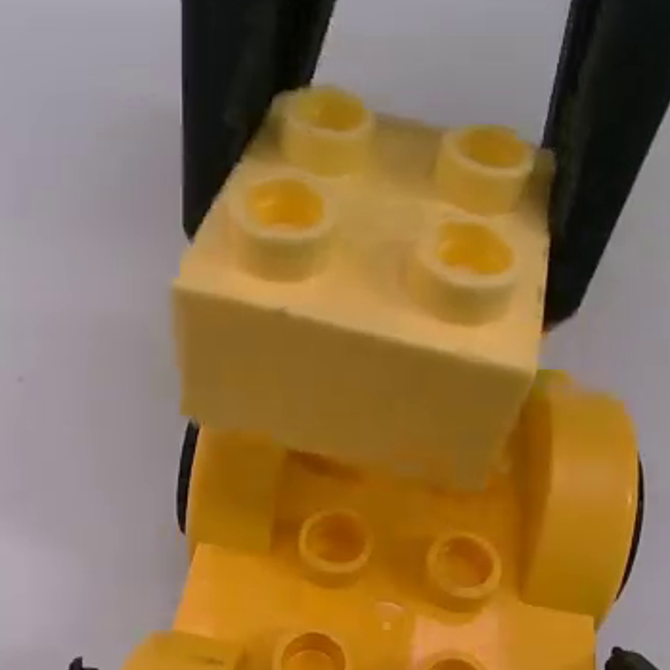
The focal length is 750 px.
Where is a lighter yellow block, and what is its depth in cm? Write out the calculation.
Pixel: (360, 288)
Opposite edges: (195, 240), (540, 321)
Span in pixels = √((540 - 195)² + (321 - 240)²) = 354 px
Actual span ≈ 3.2 cm
Depth = focal length × actual span / span in pixels = 750 × 3.2 / 354 = 6.8 cm
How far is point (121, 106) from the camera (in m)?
0.20
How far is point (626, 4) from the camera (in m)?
0.07
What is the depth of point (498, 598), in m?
0.09
